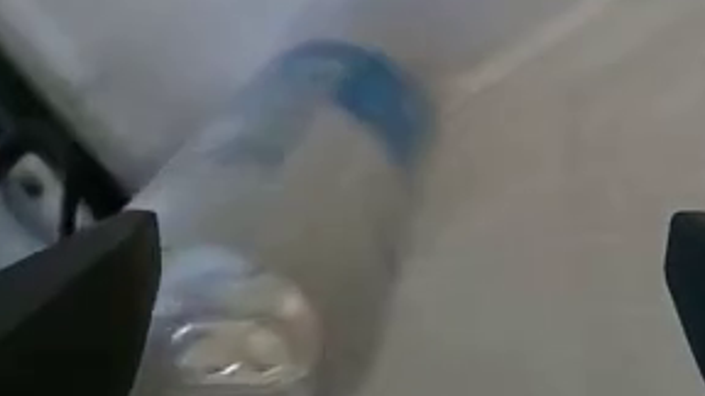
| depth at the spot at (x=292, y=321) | 6 in |
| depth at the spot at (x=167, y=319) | 6 in |
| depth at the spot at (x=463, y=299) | 12 in |
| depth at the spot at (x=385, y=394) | 13 in |
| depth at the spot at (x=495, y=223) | 11 in |
